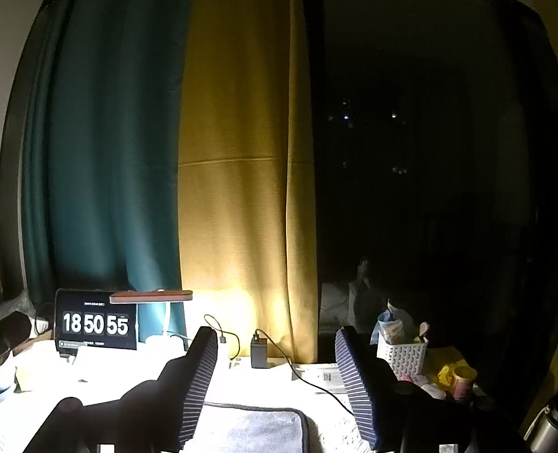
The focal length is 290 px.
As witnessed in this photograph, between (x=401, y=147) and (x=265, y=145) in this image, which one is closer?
(x=265, y=145)

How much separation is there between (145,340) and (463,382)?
0.763 meters

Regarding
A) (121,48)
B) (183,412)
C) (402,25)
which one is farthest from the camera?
(402,25)

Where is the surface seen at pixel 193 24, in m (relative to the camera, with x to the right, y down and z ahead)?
(-0.207, -0.509, 0.566)

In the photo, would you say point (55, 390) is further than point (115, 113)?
No

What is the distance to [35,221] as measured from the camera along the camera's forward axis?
1.999 ft

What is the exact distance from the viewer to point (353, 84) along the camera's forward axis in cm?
64.0

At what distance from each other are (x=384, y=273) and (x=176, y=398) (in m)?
0.662

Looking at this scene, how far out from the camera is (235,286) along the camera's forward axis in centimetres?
64.5

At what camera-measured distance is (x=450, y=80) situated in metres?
0.650

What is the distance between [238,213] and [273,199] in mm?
79

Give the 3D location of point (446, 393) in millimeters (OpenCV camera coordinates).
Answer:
(353, 337, 452)

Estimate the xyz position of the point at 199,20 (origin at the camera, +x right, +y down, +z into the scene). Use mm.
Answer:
(-190, -512, 557)

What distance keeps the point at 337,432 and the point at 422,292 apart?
1.382 feet

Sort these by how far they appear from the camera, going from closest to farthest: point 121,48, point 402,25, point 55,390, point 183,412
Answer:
point 183,412, point 55,390, point 121,48, point 402,25

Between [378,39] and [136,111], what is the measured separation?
653mm

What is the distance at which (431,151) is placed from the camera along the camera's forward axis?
0.656m

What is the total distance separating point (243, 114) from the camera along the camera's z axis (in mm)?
573

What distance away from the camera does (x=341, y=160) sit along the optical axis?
0.648m

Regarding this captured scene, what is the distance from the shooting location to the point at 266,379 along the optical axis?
1.939ft

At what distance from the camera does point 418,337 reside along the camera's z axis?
55.7 centimetres

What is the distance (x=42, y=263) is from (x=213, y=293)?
54.2cm

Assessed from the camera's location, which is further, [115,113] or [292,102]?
[115,113]
